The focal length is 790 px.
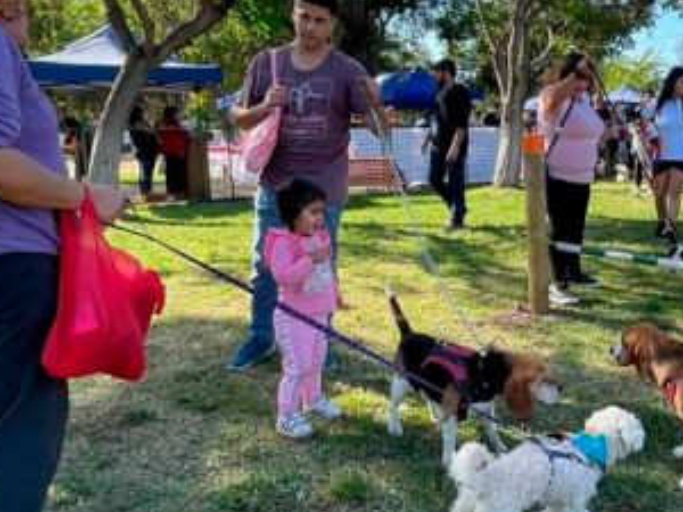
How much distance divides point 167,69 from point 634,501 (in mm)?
13405

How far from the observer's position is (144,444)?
13.0 ft

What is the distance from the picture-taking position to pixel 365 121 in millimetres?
4234

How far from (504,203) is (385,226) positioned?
292cm

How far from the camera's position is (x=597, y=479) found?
2.75 meters

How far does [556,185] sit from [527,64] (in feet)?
35.8

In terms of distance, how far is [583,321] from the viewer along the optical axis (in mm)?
5357

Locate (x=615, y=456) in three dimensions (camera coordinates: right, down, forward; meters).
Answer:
(1.03, 0.76, 2.88)

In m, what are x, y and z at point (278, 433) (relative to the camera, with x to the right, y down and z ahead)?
(-0.25, 0.82, 3.90)

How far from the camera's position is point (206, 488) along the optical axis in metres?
3.47

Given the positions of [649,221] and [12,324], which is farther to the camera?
[649,221]

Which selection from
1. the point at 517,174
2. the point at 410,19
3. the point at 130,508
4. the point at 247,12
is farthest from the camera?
the point at 410,19

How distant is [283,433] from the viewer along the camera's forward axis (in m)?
3.87

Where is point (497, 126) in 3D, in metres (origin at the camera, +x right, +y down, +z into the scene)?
(3.78, -3.14, 18.77)

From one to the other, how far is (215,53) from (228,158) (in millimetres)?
15845

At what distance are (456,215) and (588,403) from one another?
6059 millimetres

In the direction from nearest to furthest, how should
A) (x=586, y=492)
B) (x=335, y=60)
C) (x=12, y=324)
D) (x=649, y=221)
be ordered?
(x=12, y=324) < (x=586, y=492) < (x=335, y=60) < (x=649, y=221)

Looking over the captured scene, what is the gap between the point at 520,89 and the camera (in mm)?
15142

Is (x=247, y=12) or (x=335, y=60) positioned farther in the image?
(x=247, y=12)

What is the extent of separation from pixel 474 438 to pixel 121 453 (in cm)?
155

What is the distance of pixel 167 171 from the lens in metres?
15.4

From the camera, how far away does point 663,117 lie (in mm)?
6551
